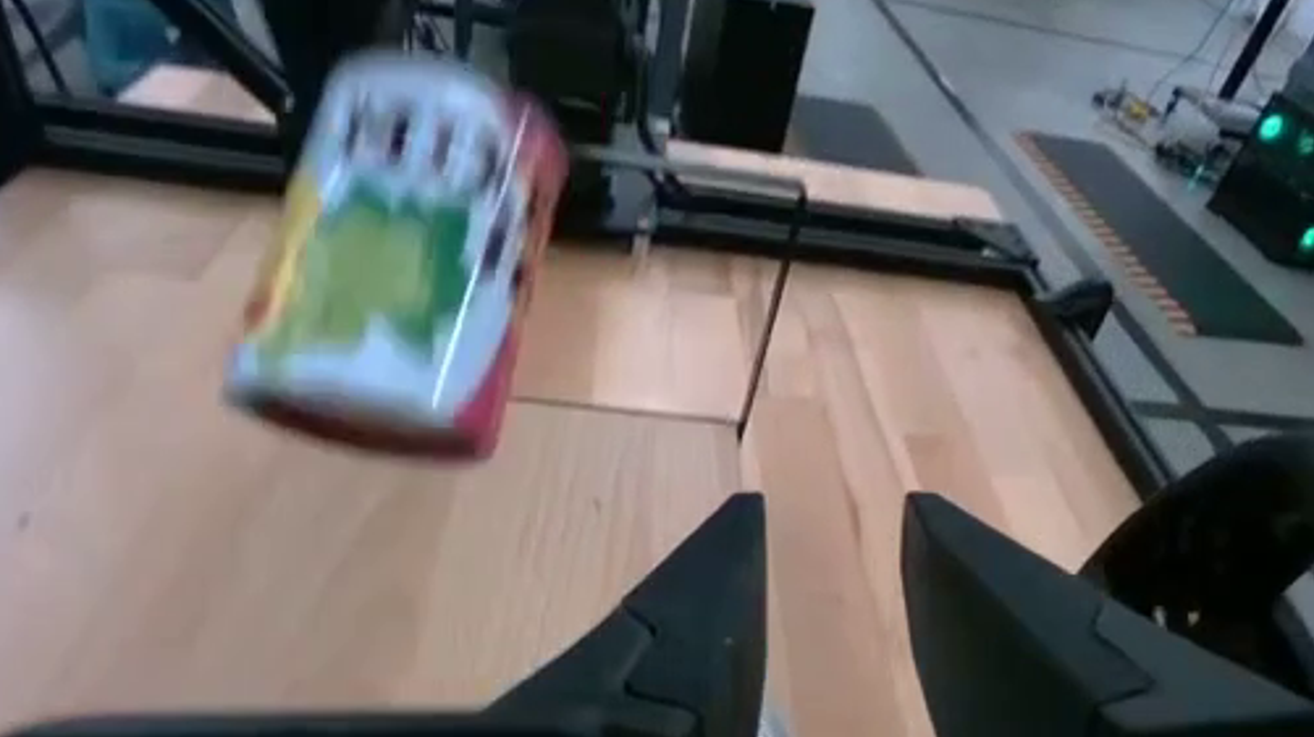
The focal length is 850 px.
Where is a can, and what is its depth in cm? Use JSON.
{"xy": [376, 355], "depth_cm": 18.1}
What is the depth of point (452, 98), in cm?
20.2
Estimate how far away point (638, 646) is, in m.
0.065
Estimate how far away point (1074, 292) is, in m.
0.652
